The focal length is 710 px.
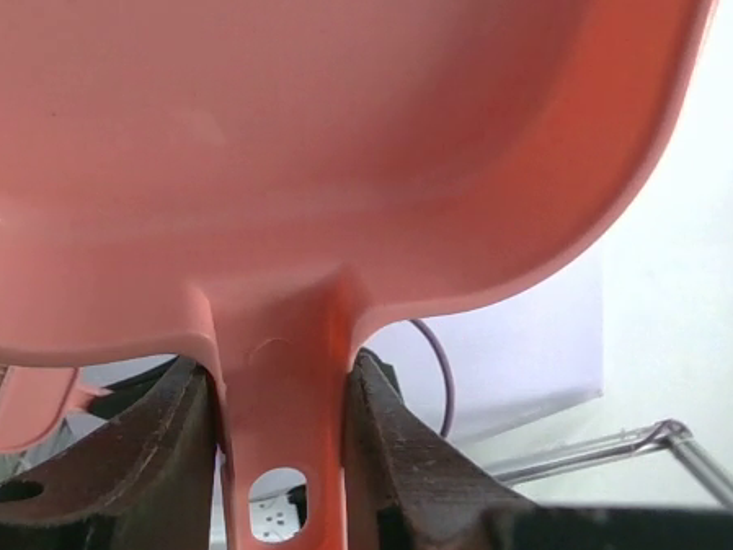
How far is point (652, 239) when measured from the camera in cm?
102.2

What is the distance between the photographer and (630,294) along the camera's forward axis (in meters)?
1.047

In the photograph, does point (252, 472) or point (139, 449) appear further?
point (252, 472)

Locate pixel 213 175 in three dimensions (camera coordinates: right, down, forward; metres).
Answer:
(-0.030, -0.020, 0.137)

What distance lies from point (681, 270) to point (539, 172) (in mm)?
990

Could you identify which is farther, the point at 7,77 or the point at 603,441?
the point at 603,441

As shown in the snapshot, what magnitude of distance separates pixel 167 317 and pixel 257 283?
0.018m

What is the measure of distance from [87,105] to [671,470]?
115.0 cm

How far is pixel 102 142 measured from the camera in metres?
0.129

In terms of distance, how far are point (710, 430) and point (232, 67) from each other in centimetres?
117.0

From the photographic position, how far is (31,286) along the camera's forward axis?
12.2 centimetres

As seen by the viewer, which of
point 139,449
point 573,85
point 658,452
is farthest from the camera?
point 658,452

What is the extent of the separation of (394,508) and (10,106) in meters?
0.099

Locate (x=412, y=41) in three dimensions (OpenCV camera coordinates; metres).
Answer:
(0.008, -0.044, 0.133)

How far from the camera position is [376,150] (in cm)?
14.1

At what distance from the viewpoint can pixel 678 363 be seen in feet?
3.559

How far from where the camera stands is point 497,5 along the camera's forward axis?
0.435 ft

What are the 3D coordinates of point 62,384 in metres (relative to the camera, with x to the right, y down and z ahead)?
(-0.233, 0.084, 0.523)

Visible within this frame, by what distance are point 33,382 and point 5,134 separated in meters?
0.442

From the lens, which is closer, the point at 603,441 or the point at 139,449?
the point at 139,449

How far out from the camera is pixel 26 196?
13.0 cm

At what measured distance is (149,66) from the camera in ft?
0.408

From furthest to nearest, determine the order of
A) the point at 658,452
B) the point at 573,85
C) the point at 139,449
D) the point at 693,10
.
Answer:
1. the point at 658,452
2. the point at 573,85
3. the point at 693,10
4. the point at 139,449
